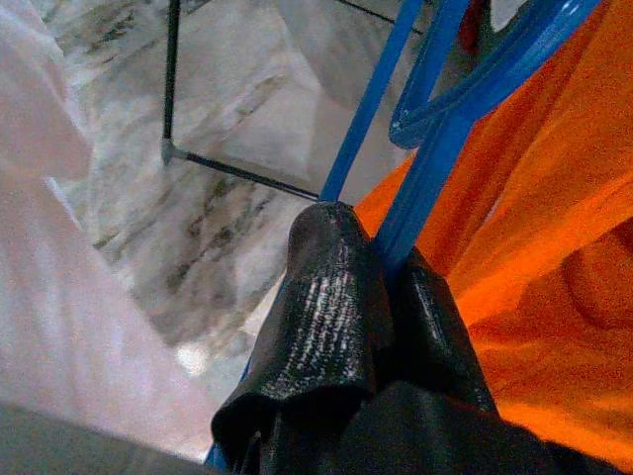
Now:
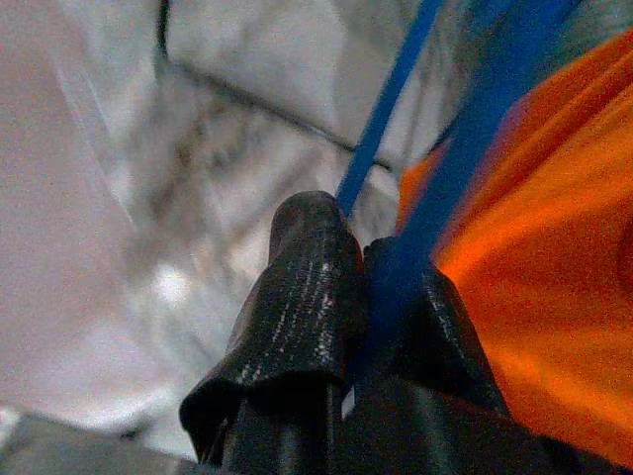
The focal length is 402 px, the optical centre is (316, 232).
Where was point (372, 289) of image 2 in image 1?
on the gripper
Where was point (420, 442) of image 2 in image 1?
on the gripper
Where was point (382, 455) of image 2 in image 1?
on the gripper
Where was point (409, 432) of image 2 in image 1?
on the gripper
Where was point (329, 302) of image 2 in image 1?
moved
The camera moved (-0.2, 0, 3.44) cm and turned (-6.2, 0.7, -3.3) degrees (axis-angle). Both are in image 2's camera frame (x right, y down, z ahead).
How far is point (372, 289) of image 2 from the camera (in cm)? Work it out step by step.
Same point in image 1: it moves with the camera, so can't triangulate
Depth ≈ 6.9 cm
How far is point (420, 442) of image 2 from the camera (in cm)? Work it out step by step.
Same point in image 1: it moves with the camera, so can't triangulate
Depth ≈ 5.1 cm
